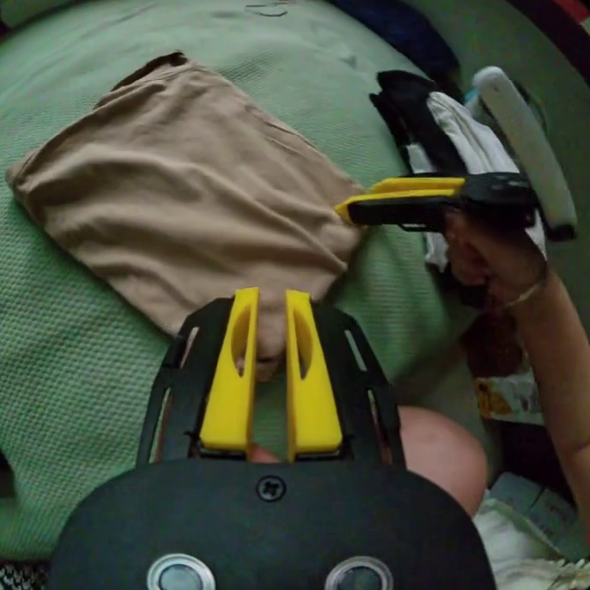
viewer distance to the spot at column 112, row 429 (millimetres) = 183
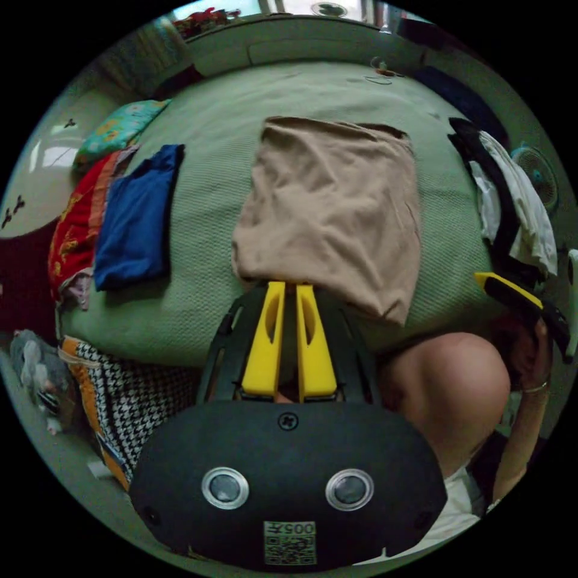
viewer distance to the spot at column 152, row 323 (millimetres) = 286
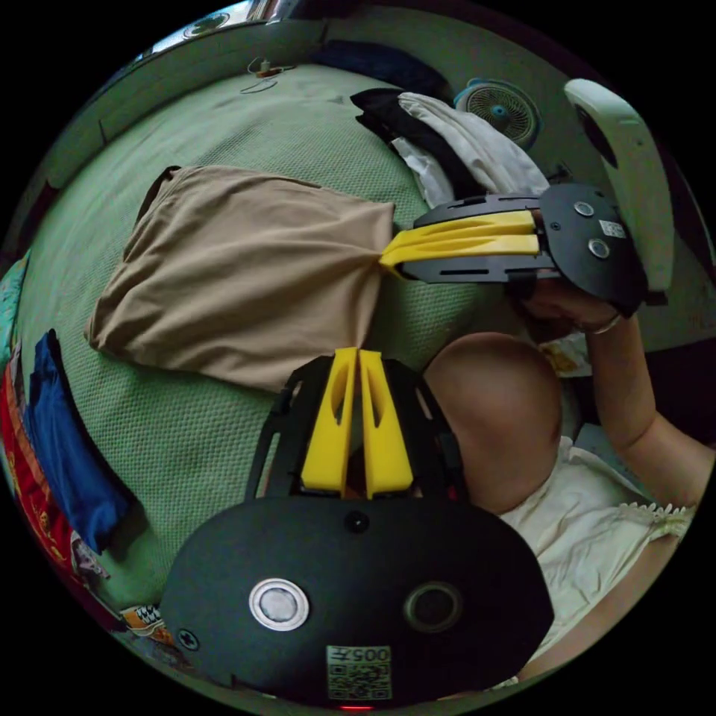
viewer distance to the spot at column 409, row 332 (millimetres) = 296
